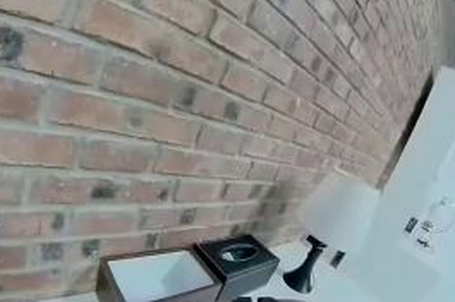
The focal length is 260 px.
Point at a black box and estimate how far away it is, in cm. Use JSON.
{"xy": [244, 265], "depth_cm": 57.5}
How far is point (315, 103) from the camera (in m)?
0.678
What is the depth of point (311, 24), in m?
0.527
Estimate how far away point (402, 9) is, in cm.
81.4
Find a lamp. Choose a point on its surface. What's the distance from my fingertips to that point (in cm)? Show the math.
Where the fingertips would meet: at (268, 284), depth ≈ 11.0 cm
Lamp: at (337, 213), depth ≈ 62.7 cm
Ahead = object depth - fingertip depth = 62.7 - 11.0 = 51.7 cm
Right of the fingertips ≈ 20.9 cm
Down from the fingertips ≈ 6.8 cm
Total distance = √(ahead² + right² + down²) = √(51.7² + 20.9² + 6.8²) = 56.2 cm
